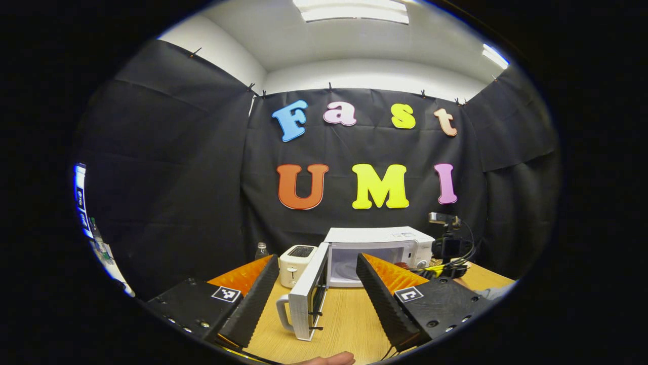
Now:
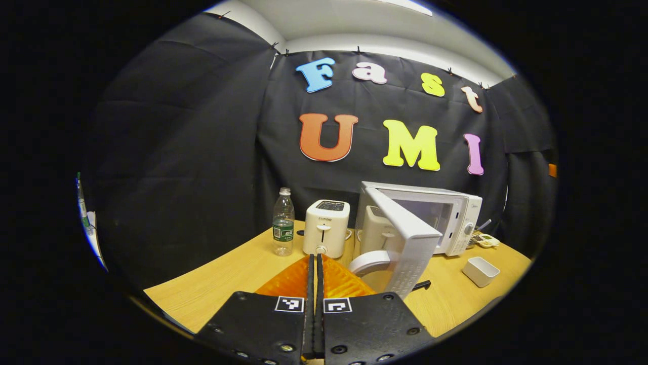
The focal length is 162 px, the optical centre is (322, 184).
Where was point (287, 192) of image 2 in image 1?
[263, 245]
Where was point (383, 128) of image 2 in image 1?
[352, 174]
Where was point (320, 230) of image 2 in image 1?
[290, 271]
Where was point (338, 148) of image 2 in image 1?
[312, 197]
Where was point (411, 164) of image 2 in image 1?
[379, 205]
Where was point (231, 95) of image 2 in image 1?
[215, 149]
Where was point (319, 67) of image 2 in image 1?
[292, 112]
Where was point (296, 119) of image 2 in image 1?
[274, 170]
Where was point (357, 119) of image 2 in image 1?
[327, 168]
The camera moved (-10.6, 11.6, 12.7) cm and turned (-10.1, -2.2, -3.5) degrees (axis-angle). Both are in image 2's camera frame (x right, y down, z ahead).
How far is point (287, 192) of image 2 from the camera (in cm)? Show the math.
In image 1: (263, 245)
Lens distortion: too large to triangulate
Estimated depth ≈ 41.5 cm
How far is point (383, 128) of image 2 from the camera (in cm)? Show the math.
In image 1: (352, 174)
Lens distortion: too large to triangulate
Estimated depth ≈ 77.7 cm
